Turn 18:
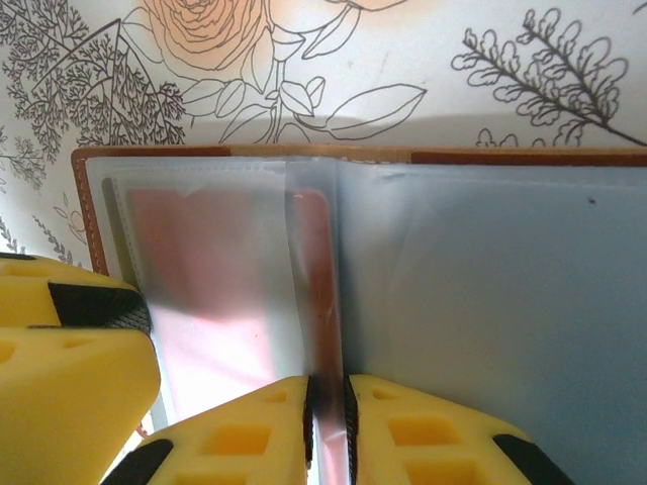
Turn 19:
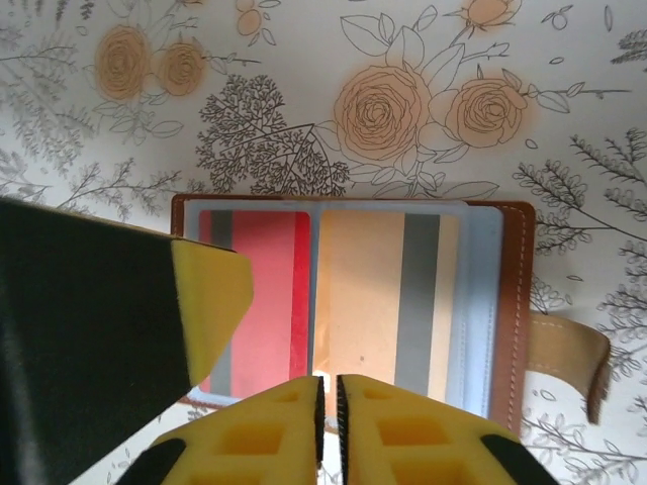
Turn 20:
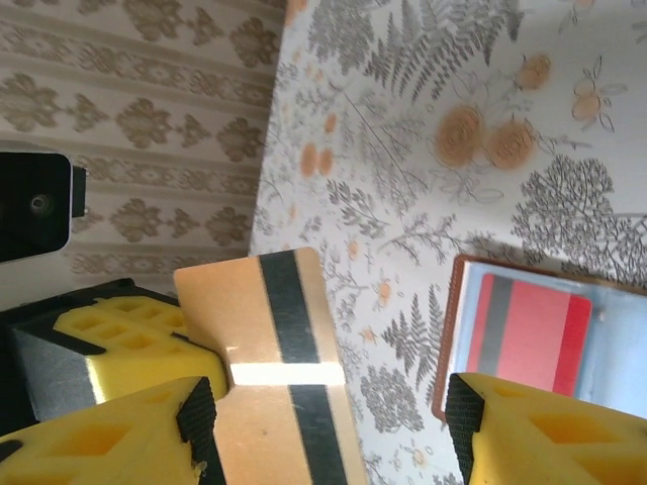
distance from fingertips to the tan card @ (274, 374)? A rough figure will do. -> 3 cm
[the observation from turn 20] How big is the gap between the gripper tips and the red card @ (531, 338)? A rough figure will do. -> 14 cm
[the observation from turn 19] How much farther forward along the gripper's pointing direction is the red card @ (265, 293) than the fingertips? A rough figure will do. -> 8 cm
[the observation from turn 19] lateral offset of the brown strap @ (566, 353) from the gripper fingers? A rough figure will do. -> right: 8 cm
